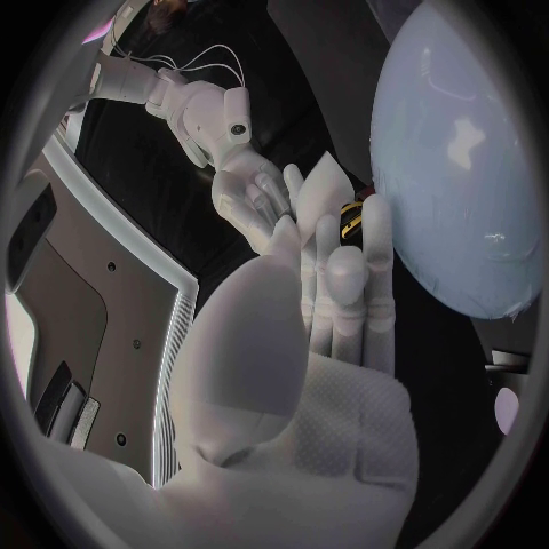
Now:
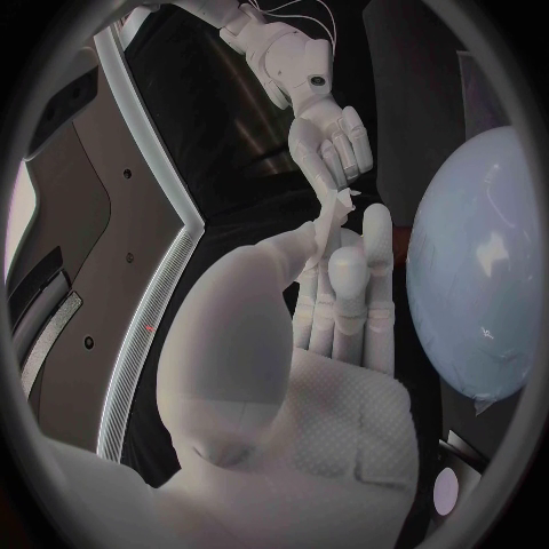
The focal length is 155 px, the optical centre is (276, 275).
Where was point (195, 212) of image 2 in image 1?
[184, 272]
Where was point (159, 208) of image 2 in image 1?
[150, 285]
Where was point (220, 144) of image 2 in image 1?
[187, 200]
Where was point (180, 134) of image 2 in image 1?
[148, 208]
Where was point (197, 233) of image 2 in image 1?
[193, 292]
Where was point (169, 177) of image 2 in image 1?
[151, 252]
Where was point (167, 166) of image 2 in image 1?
[146, 243]
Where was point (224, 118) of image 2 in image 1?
[183, 174]
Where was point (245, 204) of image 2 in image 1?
[228, 243]
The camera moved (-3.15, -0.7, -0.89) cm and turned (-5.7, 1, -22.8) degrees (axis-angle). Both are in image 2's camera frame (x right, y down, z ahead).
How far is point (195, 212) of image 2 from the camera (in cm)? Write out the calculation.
Match in image 1: (184, 272)
Lens distortion: too large to triangulate
Estimated depth ≈ 146.8 cm
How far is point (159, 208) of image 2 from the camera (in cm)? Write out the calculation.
Match in image 1: (150, 285)
Lens distortion: too large to triangulate
Estimated depth ≈ 110.3 cm
